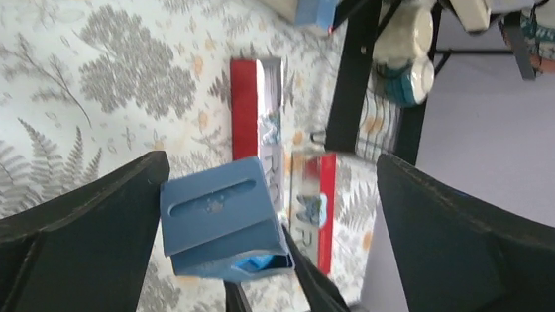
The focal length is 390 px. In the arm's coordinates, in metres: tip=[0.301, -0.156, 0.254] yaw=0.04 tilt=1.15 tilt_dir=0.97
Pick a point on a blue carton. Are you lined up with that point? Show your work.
Blue carton: pixel (219, 220)
Where the gripper would land if lowered vertically: (27, 127)
Error right in the picture ≈ -0.027 m (measured in the arm's xy plane; from this camera angle, the point appears right of the landing spot)
Error up in the picture ≈ -0.016 m
Picture right, in the arm's axes = (cos(yaw), sin(yaw)) = (cos(0.04), sin(0.04)) = (0.999, 0.040)
Picture up, in the arm's axes = (-sin(yaw), cos(yaw)) = (-0.040, 0.999)
Move = error right × picture right + error up × picture up = -0.027 × (0.999, 0.040) + (-0.016) × (-0.040, 0.999) = (-0.026, -0.017) m
Target = tip + move = (0.301, -0.156) + (-0.026, -0.017) = (0.275, -0.173) m
Length of the move = √((-0.026)² + (-0.017)²) = 0.031 m
Lined up (within 0.02 m)? 0.031 ≥ 0.02, so no
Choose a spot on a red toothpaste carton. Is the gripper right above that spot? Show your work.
Red toothpaste carton: pixel (312, 206)
Where the gripper would land if lowered vertically: (27, 127)
Error right in the picture ≈ 0.341 m
Error up in the picture ≈ -0.132 m
Picture right, in the arm's axes = (cos(yaw), sin(yaw)) = (cos(0.04), sin(0.04)) = (0.999, 0.040)
Picture up, in the arm's axes = (-sin(yaw), cos(yaw)) = (-0.040, 0.999)
Move = error right × picture right + error up × picture up = 0.341 × (0.999, 0.040) + (-0.132) × (-0.040, 0.999) = (0.346, -0.118) m
Target = tip + move = (0.301, -0.156) + (0.346, -0.118) = (0.647, -0.274) m
Length of the move = √(0.346² + (-0.118)²) = 0.366 m
Lined up (within 0.02 m)? 0.366 ≥ 0.02, so no
